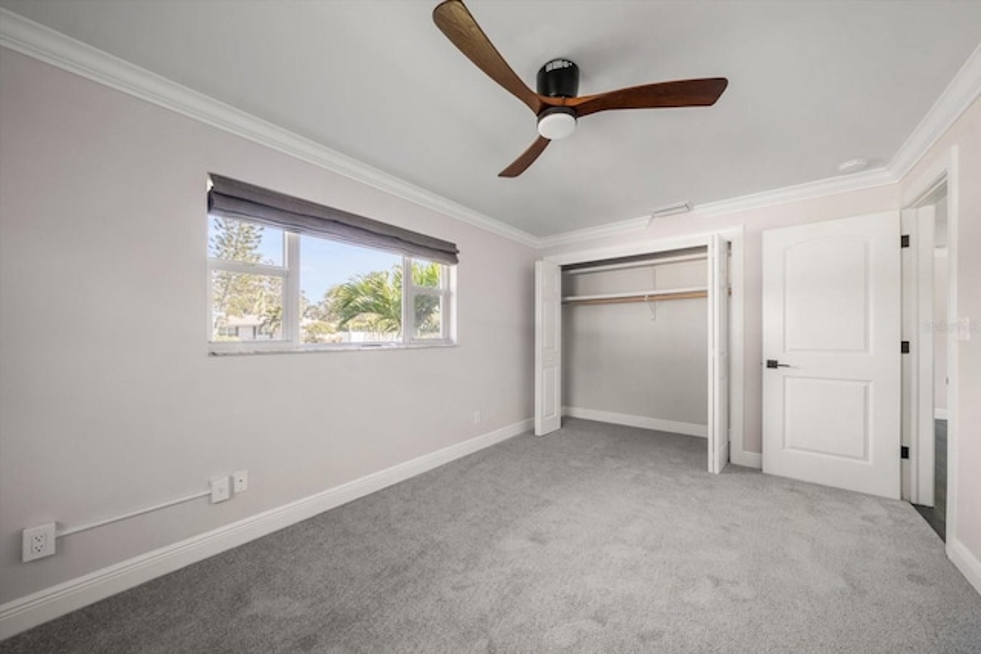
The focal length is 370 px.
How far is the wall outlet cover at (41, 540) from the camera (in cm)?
151.2
